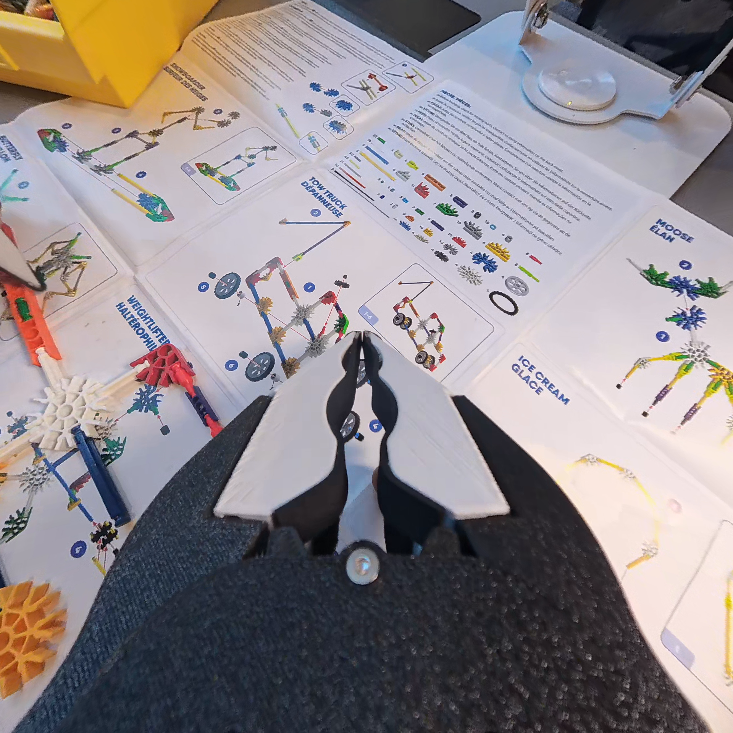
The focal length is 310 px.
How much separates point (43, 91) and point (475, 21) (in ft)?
1.265

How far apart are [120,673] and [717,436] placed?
244mm

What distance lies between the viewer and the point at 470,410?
9.0 centimetres

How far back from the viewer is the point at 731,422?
16.1 centimetres

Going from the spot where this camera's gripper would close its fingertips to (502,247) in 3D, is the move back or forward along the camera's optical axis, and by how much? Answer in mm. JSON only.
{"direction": "forward", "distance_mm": 51}

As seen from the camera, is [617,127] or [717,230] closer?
[717,230]

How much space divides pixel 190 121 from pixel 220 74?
6.0 centimetres

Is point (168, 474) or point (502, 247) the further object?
point (502, 247)

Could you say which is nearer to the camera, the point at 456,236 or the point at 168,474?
the point at 168,474

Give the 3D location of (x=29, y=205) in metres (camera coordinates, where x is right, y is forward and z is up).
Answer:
(-0.227, 0.207, 0.108)

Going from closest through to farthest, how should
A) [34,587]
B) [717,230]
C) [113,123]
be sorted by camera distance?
[34,587]
[717,230]
[113,123]

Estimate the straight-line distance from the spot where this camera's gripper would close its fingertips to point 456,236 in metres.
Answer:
0.110

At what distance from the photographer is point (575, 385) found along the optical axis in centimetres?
17.0

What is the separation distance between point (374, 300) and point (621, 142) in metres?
0.239

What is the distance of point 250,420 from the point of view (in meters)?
0.086

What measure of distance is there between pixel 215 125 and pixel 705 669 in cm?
41.7

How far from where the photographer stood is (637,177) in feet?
0.744

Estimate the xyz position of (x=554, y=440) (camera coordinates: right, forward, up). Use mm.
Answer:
(98, 160, -38)

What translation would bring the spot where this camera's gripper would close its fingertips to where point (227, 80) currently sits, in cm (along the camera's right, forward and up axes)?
(-11.6, 10.3, 22.4)

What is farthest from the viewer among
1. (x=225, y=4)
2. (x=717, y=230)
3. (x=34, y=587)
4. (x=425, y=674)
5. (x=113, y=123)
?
(x=225, y=4)

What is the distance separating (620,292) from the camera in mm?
191

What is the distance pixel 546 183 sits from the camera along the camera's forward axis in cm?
22.1

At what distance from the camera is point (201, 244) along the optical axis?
0.654ft

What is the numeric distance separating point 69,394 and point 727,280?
1.252ft

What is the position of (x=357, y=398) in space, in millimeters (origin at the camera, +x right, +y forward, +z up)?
(-5, 167, -18)

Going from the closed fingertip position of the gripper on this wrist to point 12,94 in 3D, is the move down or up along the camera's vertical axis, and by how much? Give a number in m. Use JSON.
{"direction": "up", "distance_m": 0.202}

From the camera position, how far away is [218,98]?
24.8 centimetres
